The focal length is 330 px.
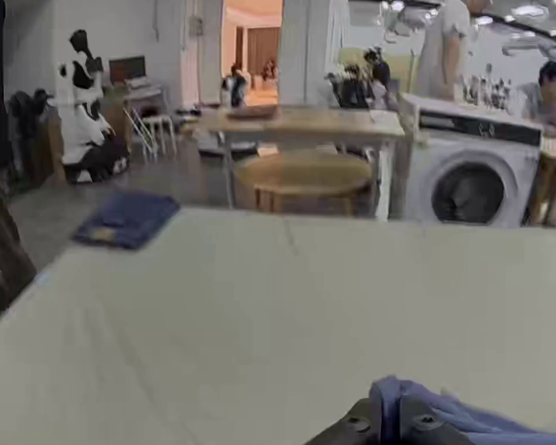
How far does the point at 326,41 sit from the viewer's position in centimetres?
538.4

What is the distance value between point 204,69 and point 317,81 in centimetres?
211.2

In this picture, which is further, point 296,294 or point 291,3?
point 291,3

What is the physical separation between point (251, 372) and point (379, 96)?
2.516 meters

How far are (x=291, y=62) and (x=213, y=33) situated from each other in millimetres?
1597

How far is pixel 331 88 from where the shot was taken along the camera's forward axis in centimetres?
254.1

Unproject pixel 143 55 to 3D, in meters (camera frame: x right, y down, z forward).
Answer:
(-2.332, -2.640, 4.851)

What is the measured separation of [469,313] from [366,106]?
90.53 inches

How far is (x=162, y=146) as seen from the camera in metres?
4.195

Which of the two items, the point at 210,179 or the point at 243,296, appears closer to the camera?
the point at 243,296

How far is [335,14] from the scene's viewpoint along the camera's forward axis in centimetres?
568.5

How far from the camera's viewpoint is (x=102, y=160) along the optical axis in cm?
312.6

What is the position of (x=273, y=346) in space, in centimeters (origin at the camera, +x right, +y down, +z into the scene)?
(-1.5, 19.5, 51.1)

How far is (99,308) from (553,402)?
83.2 cm

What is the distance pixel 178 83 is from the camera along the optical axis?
17.619 feet

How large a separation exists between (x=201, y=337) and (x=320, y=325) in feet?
0.670

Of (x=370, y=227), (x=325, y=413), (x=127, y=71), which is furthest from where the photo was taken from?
(x=127, y=71)

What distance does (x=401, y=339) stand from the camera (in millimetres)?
494

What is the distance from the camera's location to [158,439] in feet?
1.227

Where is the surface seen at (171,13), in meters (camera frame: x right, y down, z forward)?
(-2.033, -3.443, 4.894)

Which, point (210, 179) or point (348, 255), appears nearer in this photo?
point (348, 255)

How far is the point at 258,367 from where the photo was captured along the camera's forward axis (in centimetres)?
47.5

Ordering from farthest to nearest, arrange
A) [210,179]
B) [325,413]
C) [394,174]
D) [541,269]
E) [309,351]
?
1. [210,179]
2. [394,174]
3. [541,269]
4. [309,351]
5. [325,413]
